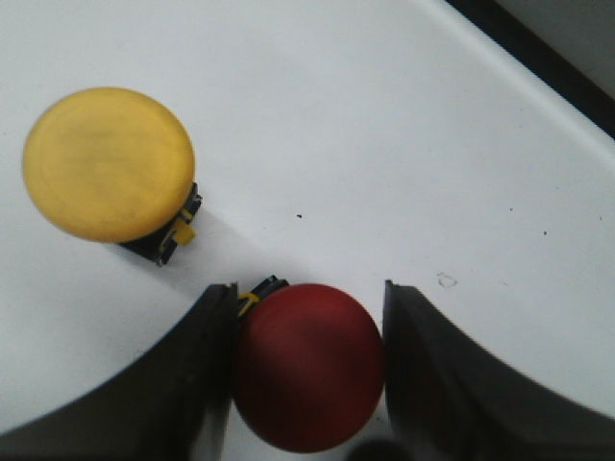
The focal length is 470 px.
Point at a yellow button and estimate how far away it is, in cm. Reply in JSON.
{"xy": [110, 156], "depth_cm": 11.2}
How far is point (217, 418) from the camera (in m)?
0.099
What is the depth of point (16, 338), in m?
0.166
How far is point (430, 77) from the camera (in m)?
0.229
